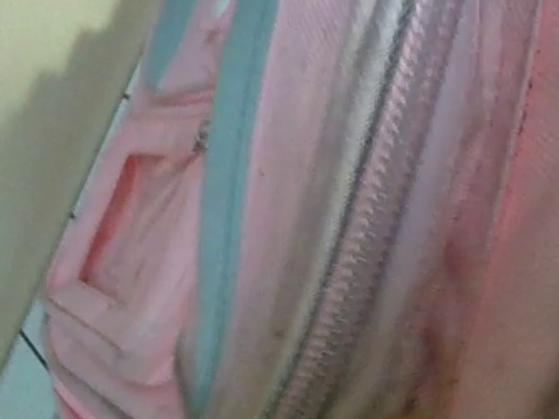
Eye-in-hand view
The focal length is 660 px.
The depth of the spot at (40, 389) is 483 mm.
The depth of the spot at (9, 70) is 510 mm.
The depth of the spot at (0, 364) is 561 mm.
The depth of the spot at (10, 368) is 526 mm.
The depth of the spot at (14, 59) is 510 mm.
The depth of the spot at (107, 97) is 548 mm.
